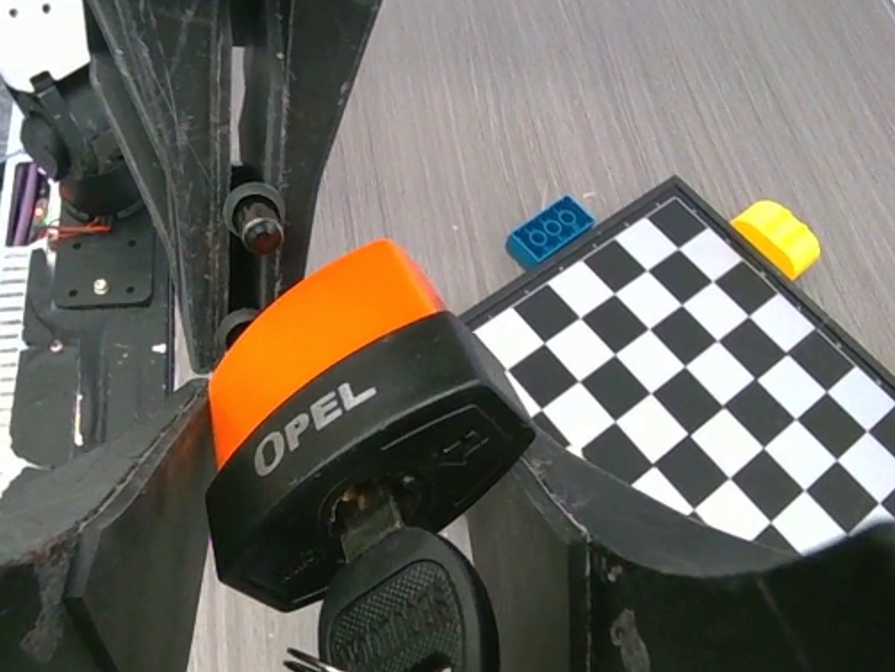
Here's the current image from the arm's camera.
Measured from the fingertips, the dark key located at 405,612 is 57 mm away.
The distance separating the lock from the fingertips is 49 mm.
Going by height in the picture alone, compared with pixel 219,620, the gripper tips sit higher.
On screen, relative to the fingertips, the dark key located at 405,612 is lower.
